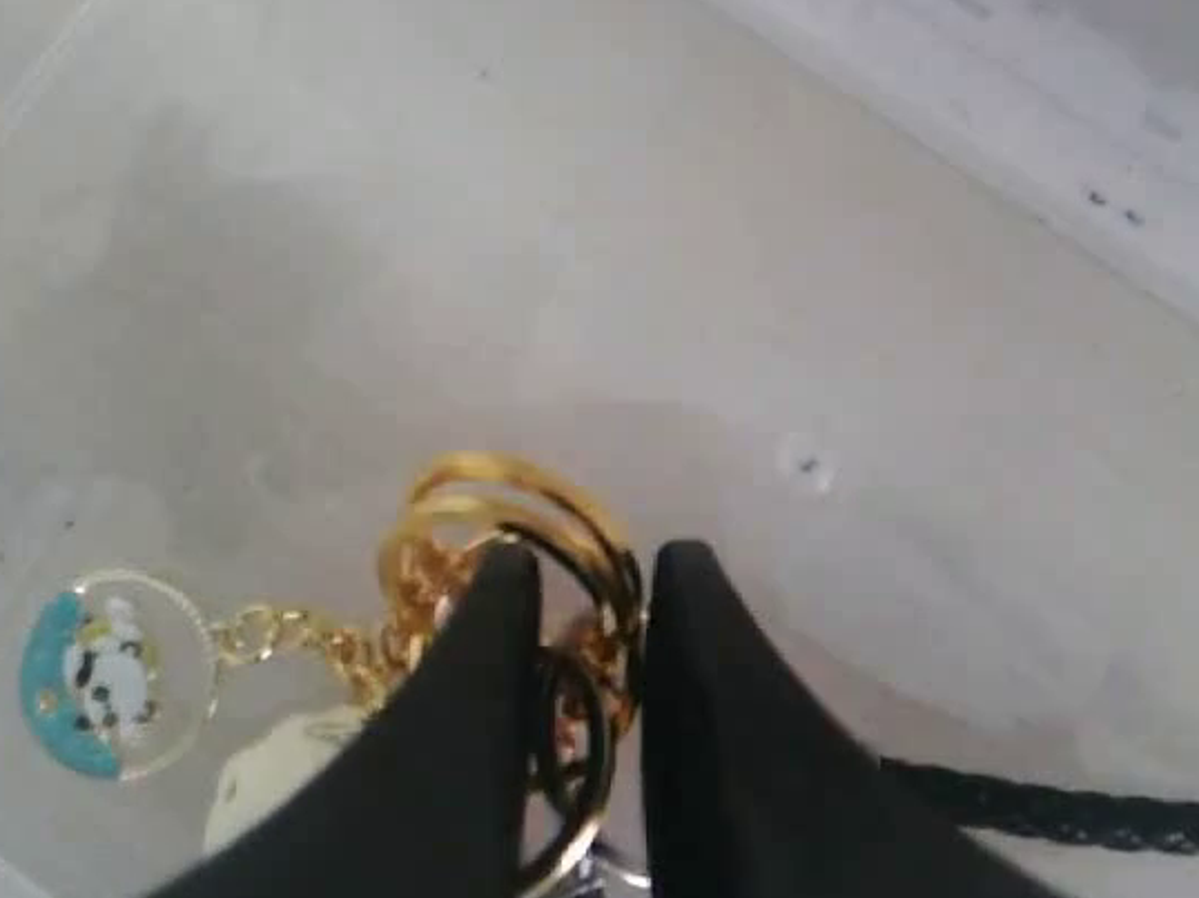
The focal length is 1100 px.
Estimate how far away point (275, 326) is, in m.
0.149
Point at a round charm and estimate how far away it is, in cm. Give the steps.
Location: (117, 662)
Opposite edges: (119, 571), (119, 778)
Size in pixels = 778 - 571 = 207 px
Physical size ≈ 2.6 cm
Depth = focal length * physical size / size in pixels = 1100 * 2.6 / 207 = 13.8 cm
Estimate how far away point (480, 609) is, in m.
0.099
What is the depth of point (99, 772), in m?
0.143
